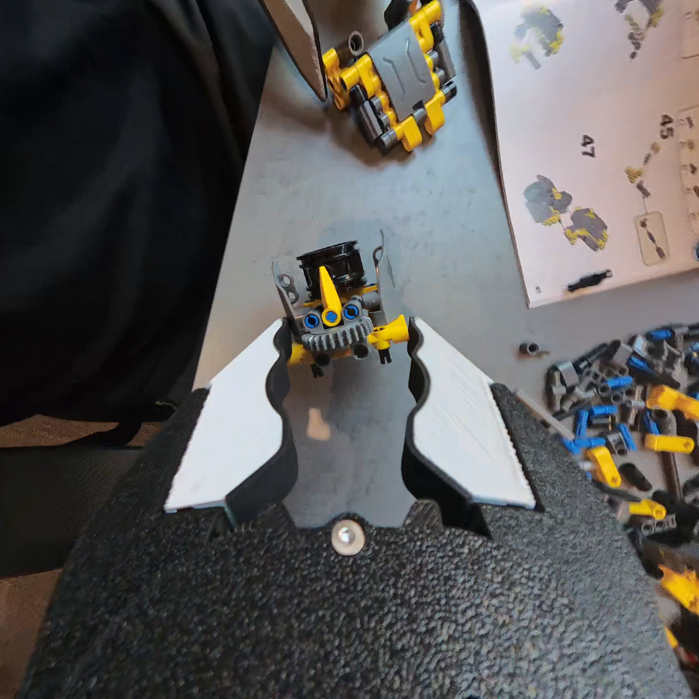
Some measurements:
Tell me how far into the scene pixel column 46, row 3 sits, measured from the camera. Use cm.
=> 15 cm
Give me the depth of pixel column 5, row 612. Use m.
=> 0.89 m
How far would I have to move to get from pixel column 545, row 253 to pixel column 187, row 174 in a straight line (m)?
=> 0.26 m
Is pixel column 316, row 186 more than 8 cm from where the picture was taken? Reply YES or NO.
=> YES
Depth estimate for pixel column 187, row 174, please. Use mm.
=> 224 mm
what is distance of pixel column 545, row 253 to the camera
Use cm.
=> 17 cm
